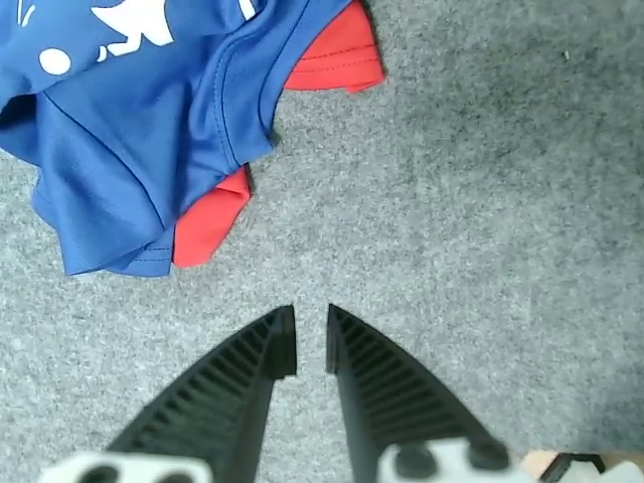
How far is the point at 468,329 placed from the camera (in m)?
0.235

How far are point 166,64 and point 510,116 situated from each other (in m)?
0.158

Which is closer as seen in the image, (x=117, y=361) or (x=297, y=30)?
(x=297, y=30)

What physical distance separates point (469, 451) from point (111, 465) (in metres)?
0.059

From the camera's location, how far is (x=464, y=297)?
9.16 inches

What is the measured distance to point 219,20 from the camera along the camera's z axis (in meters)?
0.190

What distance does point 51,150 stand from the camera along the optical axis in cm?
19.6

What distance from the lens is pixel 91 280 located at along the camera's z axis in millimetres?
286

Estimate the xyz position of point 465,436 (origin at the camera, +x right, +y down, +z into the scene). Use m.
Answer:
(0.026, 0.035, 0.081)

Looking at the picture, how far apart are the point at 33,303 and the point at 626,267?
0.344 meters

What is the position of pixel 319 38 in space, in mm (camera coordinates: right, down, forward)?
(0, -93, 209)

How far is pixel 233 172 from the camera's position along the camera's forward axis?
0.235 meters

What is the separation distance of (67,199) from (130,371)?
0.437 ft

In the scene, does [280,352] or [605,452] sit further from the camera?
[605,452]

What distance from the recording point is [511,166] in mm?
217

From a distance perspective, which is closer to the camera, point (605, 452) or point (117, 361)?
point (605, 452)

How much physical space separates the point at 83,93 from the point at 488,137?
0.181m

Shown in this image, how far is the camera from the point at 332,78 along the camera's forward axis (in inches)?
8.59

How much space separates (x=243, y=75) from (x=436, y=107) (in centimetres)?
9.4

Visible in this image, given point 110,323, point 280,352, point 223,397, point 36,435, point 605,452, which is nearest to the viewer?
point 223,397

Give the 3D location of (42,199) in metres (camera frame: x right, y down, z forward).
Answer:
(-0.150, -0.023, 0.246)

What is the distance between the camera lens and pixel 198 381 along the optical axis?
0.325 feet

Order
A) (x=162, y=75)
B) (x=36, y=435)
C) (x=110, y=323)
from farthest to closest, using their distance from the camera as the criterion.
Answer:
(x=36, y=435) > (x=110, y=323) > (x=162, y=75)
